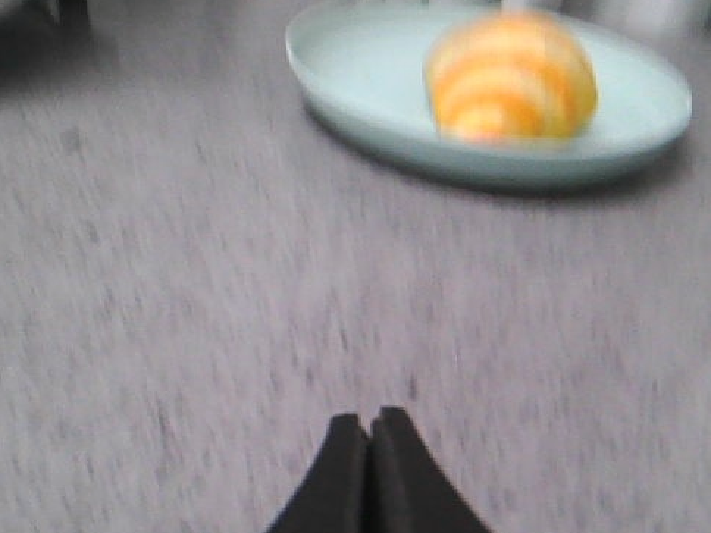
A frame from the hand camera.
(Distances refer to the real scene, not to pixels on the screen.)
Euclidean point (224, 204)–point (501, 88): 13 centimetres
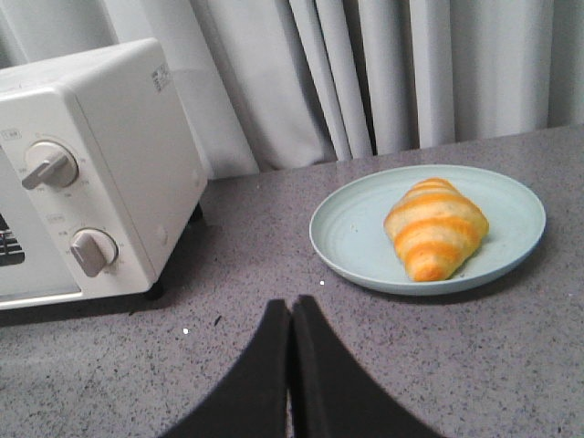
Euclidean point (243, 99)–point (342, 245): 30 centimetres
